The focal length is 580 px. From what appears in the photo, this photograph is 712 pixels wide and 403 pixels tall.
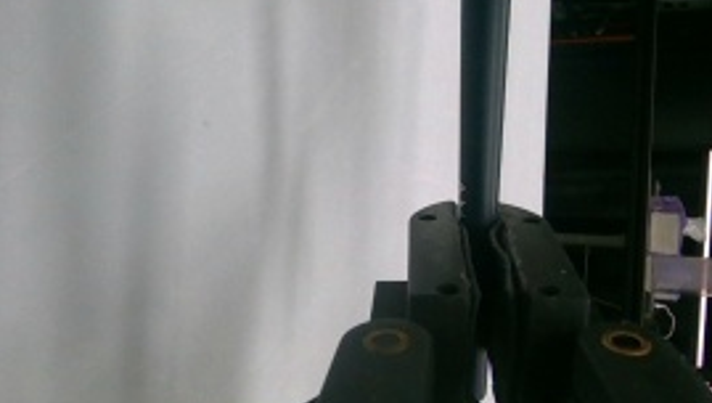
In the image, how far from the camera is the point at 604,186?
1.579 meters

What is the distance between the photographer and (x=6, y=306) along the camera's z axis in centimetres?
8.5

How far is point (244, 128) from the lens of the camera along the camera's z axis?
0.128 m

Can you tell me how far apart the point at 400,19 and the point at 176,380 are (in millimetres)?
136

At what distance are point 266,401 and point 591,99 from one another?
174.1 centimetres

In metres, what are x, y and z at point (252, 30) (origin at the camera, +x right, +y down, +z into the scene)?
(-0.022, -0.037, 0.130)

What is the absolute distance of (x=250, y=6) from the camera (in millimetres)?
130

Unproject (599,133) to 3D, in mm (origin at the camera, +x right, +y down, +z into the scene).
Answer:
(696, -194, 1584)

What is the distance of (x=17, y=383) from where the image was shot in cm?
8.6

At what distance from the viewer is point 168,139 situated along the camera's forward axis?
11.0cm

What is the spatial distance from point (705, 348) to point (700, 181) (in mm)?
452

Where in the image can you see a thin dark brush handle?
[483, 83]

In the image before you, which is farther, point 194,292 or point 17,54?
point 194,292

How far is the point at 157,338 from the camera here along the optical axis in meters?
0.107

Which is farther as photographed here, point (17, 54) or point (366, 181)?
point (366, 181)

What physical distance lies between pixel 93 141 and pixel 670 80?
5.781ft

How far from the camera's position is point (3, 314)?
8.4 cm

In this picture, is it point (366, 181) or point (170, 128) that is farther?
point (366, 181)
